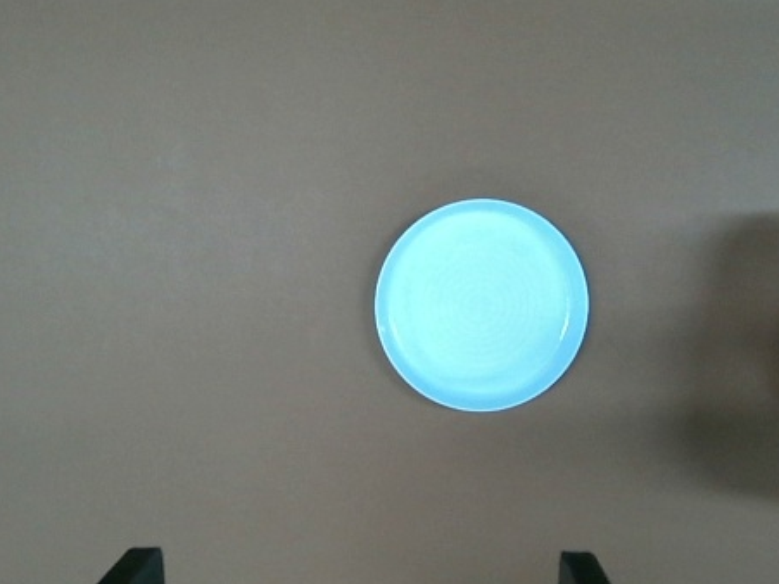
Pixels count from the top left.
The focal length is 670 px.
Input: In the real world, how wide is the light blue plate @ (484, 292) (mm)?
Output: 187
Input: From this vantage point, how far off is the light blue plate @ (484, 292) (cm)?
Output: 59.8
